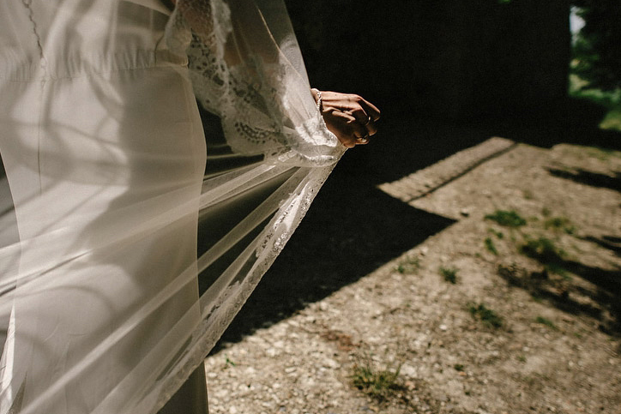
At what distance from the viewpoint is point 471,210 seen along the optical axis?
5179mm

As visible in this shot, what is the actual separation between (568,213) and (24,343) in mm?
5753

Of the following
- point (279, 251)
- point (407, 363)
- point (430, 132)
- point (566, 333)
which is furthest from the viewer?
point (430, 132)

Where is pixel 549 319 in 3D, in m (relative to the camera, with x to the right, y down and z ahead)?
(1.62, 0.76, 3.30)

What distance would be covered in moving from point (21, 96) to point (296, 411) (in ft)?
6.02

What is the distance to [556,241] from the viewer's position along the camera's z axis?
15.2ft

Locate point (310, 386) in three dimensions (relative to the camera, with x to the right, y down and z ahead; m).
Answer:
(-0.01, 0.90, 2.41)

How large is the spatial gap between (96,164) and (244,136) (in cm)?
32

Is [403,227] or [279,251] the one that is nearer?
[279,251]

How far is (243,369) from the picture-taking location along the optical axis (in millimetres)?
2448

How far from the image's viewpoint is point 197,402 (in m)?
1.17

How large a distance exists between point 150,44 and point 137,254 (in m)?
0.45

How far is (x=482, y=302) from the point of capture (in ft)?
11.1

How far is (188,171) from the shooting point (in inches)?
42.1

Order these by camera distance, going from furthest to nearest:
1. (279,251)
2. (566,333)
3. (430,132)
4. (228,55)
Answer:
(430,132) > (566,333) > (279,251) > (228,55)

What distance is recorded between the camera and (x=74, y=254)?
98 cm

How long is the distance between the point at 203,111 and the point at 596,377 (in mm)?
2774

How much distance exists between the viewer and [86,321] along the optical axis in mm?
966

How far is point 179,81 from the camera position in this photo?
102 cm

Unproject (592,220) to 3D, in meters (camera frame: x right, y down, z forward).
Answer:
(3.12, 0.14, 5.38)

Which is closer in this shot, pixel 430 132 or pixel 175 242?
pixel 175 242

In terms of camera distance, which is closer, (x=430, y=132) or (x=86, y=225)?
(x=86, y=225)

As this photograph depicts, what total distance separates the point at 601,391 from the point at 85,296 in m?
2.79
